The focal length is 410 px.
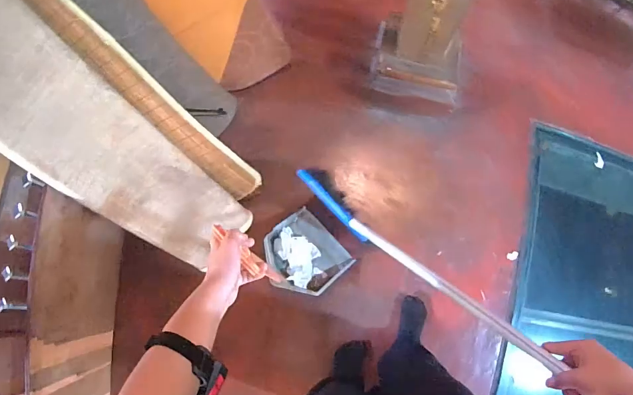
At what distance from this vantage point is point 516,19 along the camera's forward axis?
1.562m

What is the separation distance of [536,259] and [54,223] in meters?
1.464

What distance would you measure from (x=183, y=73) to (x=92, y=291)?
727mm

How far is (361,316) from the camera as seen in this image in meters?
1.220

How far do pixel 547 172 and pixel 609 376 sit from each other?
1137 mm

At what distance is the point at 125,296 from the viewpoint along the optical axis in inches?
54.23

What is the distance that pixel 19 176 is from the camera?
0.879 metres

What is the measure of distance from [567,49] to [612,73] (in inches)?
9.91

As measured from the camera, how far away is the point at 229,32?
1.153 metres

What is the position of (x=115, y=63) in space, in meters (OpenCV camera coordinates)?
(-0.426, -0.294, 0.760)

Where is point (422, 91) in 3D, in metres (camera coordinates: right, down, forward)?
(0.318, -0.332, 1.202)

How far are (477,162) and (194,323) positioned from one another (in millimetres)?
1243

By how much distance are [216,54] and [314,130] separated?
1.382 feet

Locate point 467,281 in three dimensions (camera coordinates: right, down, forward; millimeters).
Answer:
(495, 269, 1254)

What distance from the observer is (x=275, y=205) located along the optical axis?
4.270ft

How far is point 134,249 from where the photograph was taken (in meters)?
1.453

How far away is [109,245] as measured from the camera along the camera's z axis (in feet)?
4.147

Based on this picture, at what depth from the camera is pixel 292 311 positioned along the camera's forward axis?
125.4 cm
